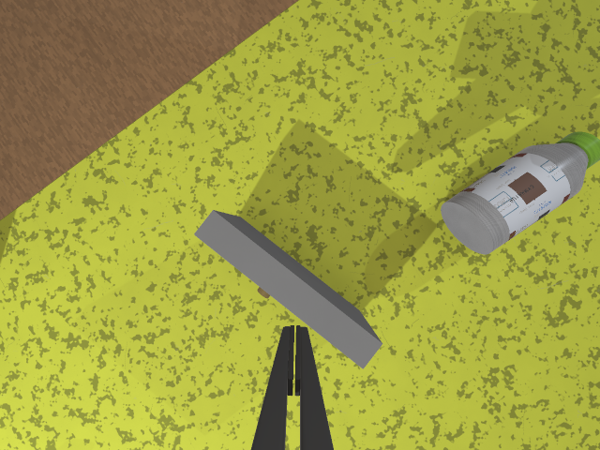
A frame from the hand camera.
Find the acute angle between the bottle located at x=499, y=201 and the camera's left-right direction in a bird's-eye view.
Around 34°.

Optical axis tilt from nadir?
Around 2°.

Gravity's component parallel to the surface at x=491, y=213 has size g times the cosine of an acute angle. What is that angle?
Around 78°.

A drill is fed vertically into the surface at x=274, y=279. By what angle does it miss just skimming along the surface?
Around 90°.

